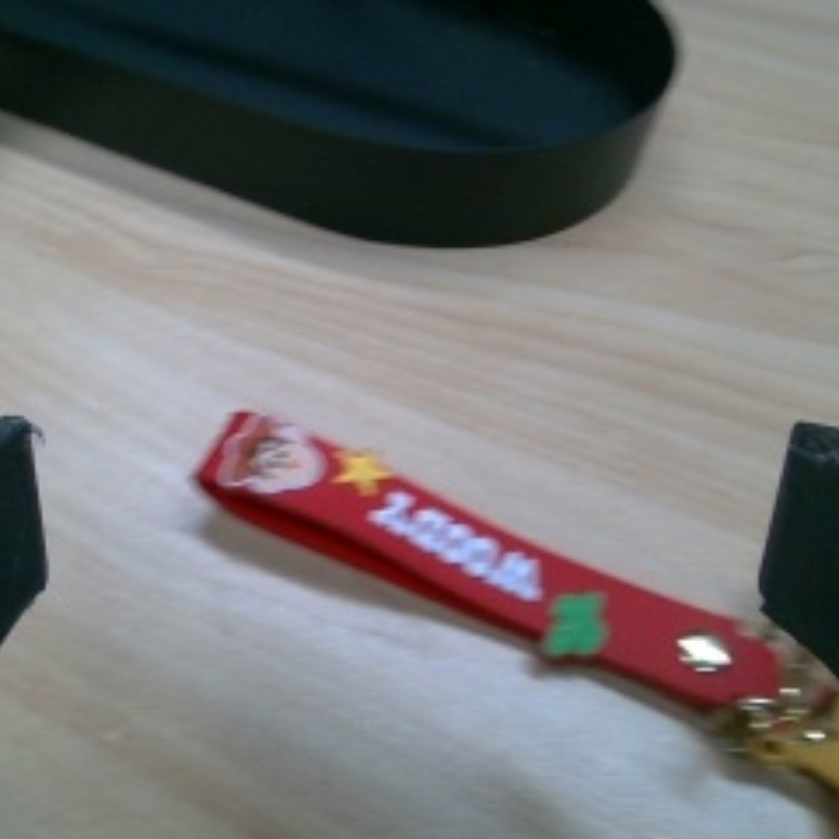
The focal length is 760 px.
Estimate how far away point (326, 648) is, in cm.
13.5
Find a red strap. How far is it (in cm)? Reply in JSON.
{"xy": [312, 491], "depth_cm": 13.8}
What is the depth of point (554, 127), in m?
0.246
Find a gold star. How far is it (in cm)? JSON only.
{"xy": [365, 470], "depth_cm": 14.2}
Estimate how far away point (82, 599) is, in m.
0.138
